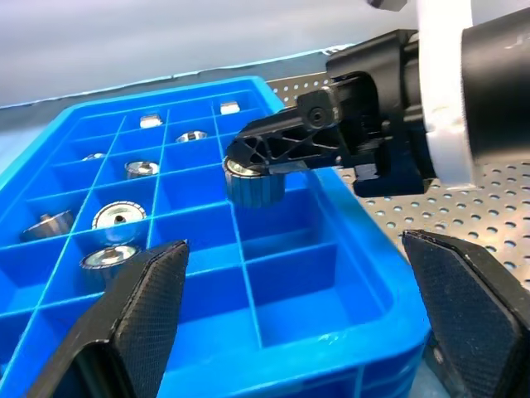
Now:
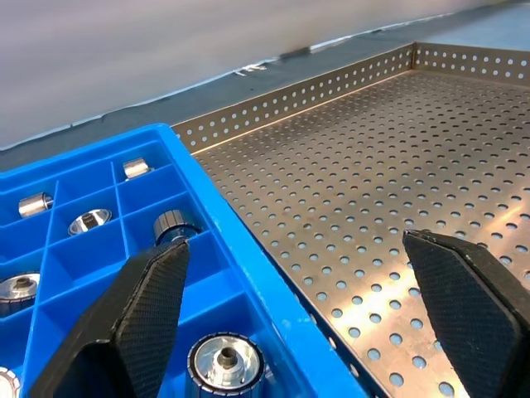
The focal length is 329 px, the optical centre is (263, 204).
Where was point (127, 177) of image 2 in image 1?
[222, 113]
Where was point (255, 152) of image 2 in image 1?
hidden
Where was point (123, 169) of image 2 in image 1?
[220, 107]
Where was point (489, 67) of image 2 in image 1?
out of view
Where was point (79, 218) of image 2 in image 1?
[185, 135]
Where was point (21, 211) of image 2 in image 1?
[141, 124]
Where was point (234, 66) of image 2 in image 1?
[322, 45]
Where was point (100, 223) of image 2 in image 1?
[200, 140]
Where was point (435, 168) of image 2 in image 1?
hidden
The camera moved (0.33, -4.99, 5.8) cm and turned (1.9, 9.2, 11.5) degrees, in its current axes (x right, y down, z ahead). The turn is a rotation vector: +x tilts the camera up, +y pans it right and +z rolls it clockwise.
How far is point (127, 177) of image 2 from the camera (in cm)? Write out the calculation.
In image 1: (222, 113)
Lens distortion: small
Corrected for the turn = (222, 113) rotated by (-1.9, -9.2, -11.5) degrees = (151, 137)
Shift in y = 137 - 177 = -40 px
Pixels from centre = 137 - 204 = -67 px
Depth = (focal length × move down - pixels from centre × move ahead) / shift = (329 × (-4.99) - (-67) × 5.8) / (-40) = (-1641.71 - (-388.6)) / (-40) = -1253.11 / (-40) = 31.3 cm
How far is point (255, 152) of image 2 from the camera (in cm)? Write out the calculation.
In image 1: hidden, so can't triangulate
Estimated depth ≈ 39.2 cm
